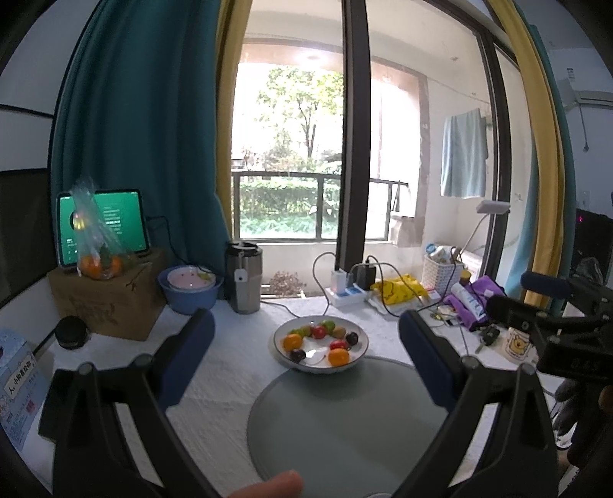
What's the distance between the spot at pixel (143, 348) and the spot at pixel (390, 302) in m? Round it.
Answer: Around 0.58m.
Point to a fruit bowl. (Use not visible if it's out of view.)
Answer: (321, 347)
